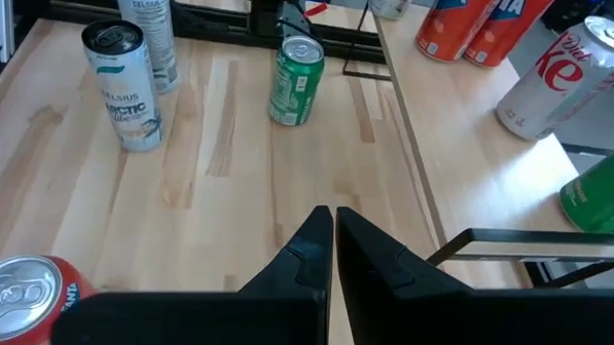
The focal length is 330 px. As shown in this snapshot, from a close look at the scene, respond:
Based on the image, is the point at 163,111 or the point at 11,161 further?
the point at 163,111

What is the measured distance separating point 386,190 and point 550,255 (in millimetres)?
220

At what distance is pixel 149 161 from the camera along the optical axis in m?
0.428

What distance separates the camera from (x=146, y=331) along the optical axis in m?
0.035

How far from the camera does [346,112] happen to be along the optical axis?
0.555 meters

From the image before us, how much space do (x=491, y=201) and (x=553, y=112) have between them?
121 mm

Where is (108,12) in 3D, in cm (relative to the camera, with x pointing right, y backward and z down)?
(-33.3, -55.0, -26.8)

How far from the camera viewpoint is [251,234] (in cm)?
40.4

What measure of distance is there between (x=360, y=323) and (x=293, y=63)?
379mm

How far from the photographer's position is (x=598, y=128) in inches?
85.98

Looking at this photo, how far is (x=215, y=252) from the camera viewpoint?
38.3 cm

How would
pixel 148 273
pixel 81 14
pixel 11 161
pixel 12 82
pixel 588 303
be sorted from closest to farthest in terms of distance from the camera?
pixel 588 303 → pixel 148 273 → pixel 11 161 → pixel 12 82 → pixel 81 14

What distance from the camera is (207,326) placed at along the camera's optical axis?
35mm

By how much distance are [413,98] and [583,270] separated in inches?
10.23

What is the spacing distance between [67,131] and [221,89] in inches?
8.46

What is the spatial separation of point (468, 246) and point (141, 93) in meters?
0.351

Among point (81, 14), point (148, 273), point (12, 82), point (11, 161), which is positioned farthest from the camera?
point (81, 14)

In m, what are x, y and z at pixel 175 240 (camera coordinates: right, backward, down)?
(-0.149, -0.380, 0.077)

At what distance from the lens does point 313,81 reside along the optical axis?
1.429 ft

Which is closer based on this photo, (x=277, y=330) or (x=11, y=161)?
(x=277, y=330)

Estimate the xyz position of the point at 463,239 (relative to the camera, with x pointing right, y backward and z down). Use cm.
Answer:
(12.0, -25.7, 5.2)

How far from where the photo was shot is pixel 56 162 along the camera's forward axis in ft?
1.315
